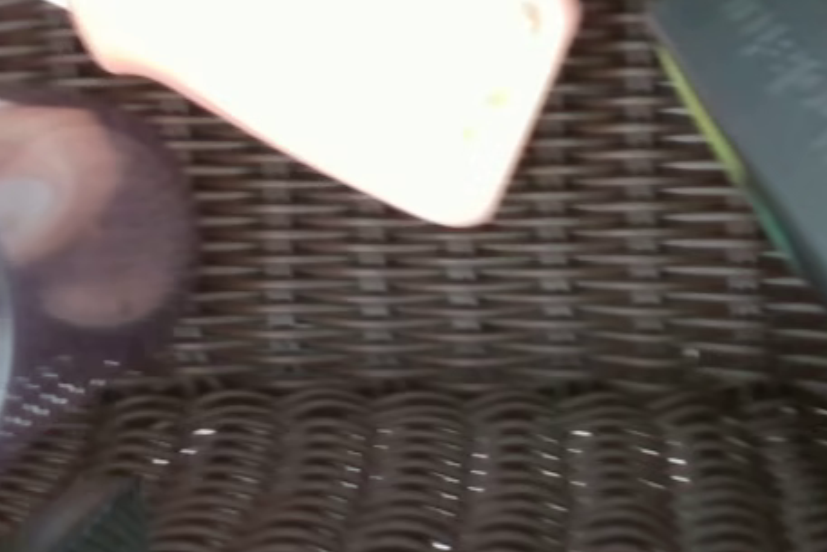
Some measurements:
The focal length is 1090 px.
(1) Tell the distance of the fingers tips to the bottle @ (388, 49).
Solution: 10.5 centimetres.
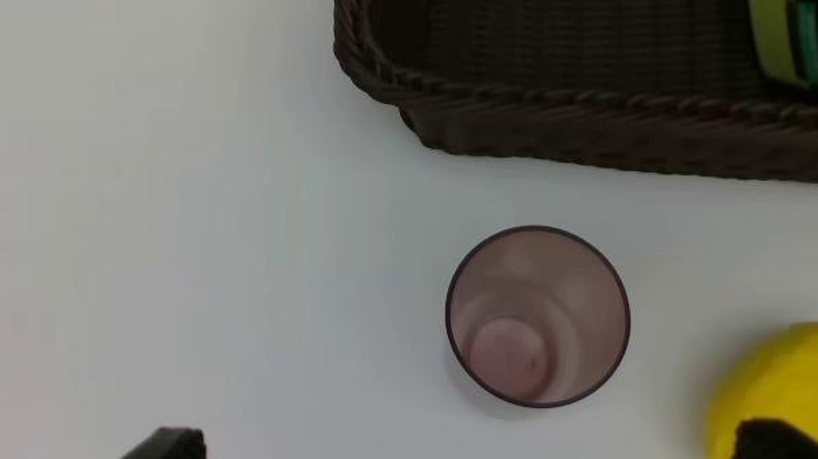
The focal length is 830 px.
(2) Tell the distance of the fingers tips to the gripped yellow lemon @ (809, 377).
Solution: 26.8 centimetres.
